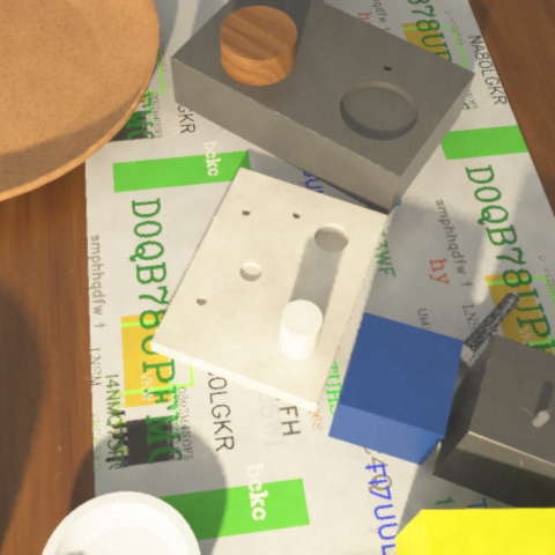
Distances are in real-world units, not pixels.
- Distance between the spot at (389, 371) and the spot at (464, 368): 6cm
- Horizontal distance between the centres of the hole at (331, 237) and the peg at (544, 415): 15cm
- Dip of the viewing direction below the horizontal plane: 60°
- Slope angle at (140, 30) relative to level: 27°
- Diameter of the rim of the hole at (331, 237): 2cm
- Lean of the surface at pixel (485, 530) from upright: 90°
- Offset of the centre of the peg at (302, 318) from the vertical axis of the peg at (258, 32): 18cm
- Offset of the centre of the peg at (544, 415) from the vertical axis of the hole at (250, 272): 16cm
